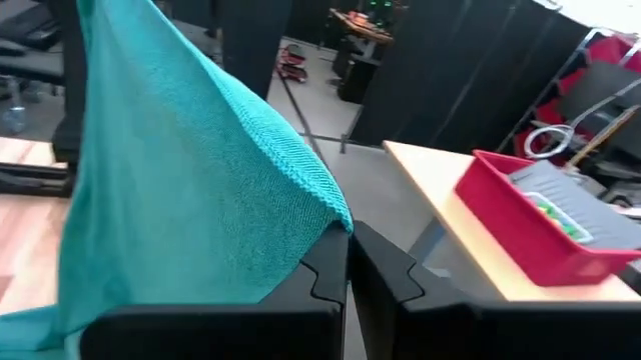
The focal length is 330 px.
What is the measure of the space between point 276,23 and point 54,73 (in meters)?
1.888

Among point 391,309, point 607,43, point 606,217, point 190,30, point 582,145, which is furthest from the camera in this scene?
point 607,43

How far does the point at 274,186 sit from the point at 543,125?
2.987 metres

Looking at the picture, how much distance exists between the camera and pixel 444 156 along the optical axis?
1823 mm

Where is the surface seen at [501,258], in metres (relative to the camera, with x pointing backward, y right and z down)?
(-1.172, 0.664, 0.284)

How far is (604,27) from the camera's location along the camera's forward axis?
117.92 inches

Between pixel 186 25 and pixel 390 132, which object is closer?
pixel 186 25

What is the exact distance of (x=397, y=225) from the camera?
8.666 feet

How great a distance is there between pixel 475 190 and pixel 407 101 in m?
2.020

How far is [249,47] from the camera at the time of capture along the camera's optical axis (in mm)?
2642

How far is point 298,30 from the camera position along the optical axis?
5.733 m

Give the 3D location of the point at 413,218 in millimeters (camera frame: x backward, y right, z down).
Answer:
(-2801, 818, 330)

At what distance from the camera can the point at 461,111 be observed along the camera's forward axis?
335.2 cm

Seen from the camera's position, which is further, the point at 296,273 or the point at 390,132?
the point at 390,132

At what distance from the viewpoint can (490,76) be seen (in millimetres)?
3144

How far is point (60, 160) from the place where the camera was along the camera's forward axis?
0.644 m

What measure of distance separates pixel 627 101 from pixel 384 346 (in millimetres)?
2902

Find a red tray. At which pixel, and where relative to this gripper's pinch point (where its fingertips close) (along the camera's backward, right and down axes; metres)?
[526,225], offset (-1.049, 0.736, 0.144)
